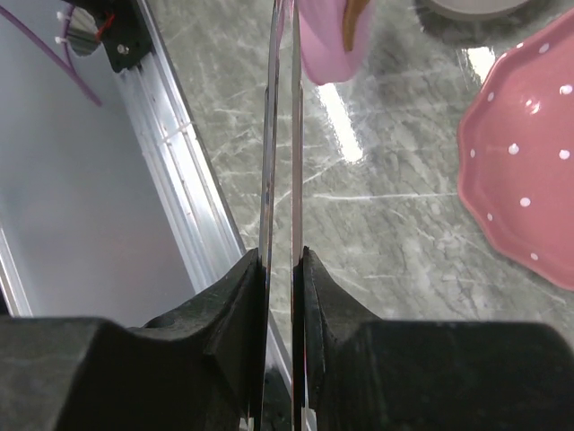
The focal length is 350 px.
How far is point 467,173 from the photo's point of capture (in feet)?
0.898

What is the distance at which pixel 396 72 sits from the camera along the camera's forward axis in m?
0.306

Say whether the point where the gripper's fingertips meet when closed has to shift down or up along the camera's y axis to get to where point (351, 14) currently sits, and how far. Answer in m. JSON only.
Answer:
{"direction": "up", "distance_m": 0.140}

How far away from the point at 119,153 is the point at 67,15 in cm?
20.3

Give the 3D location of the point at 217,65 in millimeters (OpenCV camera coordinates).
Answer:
(-85, -165, 391)

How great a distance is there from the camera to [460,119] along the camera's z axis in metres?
0.268

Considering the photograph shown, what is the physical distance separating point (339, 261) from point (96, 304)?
0.416 meters

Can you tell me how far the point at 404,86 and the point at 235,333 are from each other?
0.294m

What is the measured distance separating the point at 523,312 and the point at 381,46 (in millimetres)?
255

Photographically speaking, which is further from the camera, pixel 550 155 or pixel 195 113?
pixel 195 113

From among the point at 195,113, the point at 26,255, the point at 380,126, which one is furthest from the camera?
the point at 26,255

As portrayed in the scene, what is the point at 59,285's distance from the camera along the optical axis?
23.22 inches

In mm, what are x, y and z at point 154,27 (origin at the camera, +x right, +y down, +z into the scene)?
(-168, -224, 422)

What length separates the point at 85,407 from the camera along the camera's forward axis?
3.0 centimetres

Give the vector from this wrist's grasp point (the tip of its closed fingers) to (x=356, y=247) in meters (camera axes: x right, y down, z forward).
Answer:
(0.066, 0.014, 0.193)

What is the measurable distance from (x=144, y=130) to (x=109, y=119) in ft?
0.233

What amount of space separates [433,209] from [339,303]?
247mm

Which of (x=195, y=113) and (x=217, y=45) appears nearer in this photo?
(x=217, y=45)

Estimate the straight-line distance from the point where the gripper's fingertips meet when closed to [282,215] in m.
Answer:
0.223

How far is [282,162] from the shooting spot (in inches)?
14.39

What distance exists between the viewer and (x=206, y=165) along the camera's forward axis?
16.30 inches

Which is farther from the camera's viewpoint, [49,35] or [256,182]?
[49,35]

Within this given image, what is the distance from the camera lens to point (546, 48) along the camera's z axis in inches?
9.73

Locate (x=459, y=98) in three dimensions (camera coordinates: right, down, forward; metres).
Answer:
(0.136, -0.094, 0.287)

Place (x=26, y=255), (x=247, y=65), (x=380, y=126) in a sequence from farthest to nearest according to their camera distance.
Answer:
(x=26, y=255), (x=247, y=65), (x=380, y=126)

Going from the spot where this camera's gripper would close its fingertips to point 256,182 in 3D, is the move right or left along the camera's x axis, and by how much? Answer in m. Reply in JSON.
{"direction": "left", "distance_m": 0.036}

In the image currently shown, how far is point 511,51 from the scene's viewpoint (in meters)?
0.248
